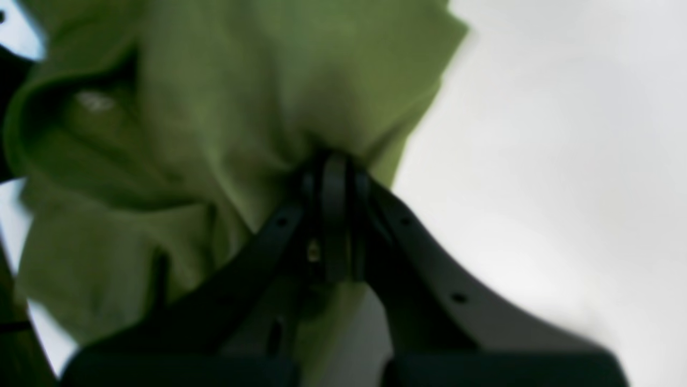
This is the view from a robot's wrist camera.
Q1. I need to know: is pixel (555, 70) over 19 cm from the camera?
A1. no

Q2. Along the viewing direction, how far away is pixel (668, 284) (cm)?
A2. 9.9 cm

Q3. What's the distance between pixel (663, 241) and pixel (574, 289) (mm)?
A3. 33 mm

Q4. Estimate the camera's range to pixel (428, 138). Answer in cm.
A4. 12.7 cm

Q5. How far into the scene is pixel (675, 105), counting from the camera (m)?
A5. 0.103 m

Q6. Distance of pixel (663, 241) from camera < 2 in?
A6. no

